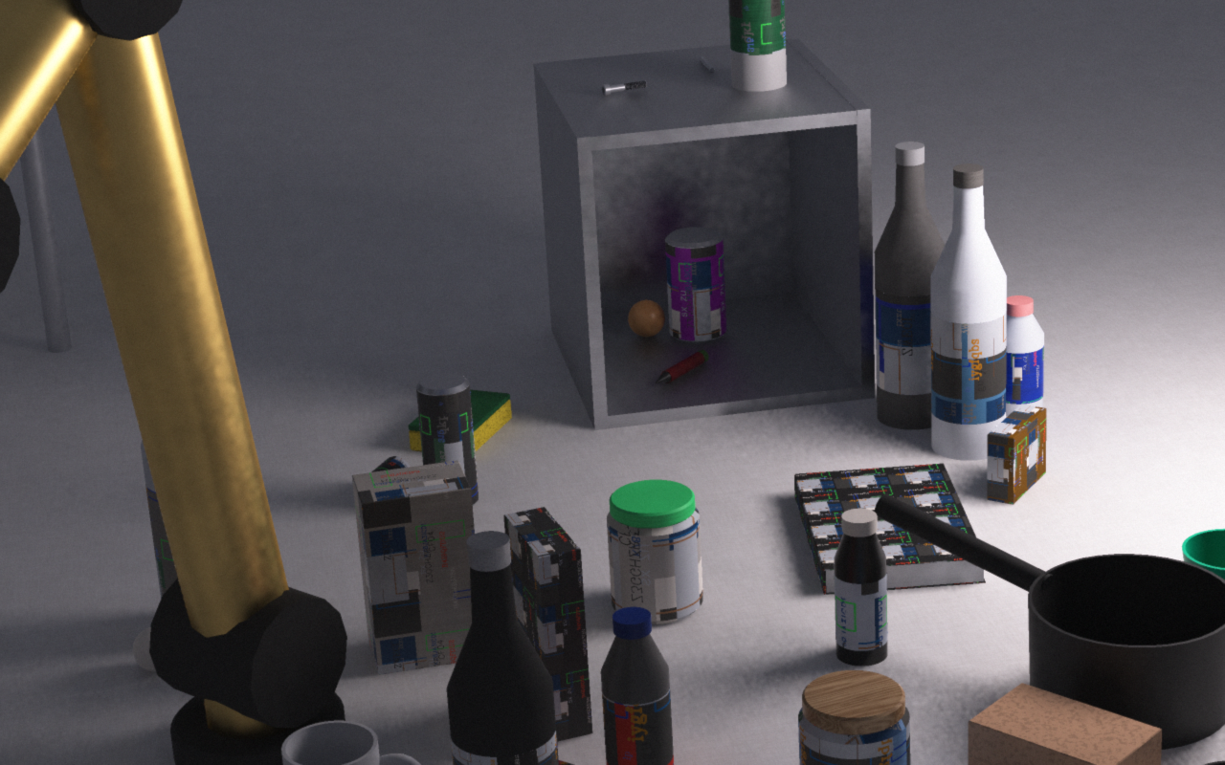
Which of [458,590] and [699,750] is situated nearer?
[699,750]

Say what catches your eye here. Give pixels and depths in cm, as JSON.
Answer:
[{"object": "bottle", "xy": [905, 298], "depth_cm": 258.9}]

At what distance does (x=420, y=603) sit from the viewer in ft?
7.158

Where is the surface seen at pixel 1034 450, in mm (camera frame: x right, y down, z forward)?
(419, 68, 2481)

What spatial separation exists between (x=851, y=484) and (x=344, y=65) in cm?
200.1

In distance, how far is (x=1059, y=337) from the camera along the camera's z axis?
287.1cm

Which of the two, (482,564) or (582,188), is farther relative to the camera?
(582,188)

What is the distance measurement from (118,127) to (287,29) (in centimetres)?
275.1

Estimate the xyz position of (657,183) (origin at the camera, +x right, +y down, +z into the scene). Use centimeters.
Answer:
(5.2, -23.5, 293.7)

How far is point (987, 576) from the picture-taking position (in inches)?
91.09

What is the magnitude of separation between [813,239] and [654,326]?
209 millimetres

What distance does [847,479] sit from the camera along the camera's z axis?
8.104 feet

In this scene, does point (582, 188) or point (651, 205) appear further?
point (651, 205)

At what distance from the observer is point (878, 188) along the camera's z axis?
342.8cm

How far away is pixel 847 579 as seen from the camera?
2.139m

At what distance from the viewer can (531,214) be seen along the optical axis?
11.170ft

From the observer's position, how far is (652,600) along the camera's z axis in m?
2.244

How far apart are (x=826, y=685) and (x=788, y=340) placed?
0.987 metres
